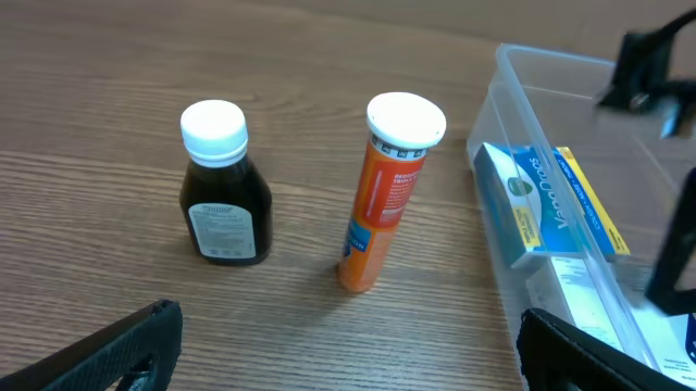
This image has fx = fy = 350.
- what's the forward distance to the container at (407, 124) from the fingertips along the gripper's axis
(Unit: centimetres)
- 7.0cm
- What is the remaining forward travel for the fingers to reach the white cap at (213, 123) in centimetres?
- 9.2cm
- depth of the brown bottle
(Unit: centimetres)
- 18.6cm
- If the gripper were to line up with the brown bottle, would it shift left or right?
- left
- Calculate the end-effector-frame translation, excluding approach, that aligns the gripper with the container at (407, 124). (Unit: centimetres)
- right by 2.4cm, then up by 3.6cm
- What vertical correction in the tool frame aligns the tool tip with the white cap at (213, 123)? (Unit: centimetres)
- up by 3.0cm
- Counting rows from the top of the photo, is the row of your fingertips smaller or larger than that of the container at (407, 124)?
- larger
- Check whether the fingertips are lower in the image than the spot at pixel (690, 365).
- no
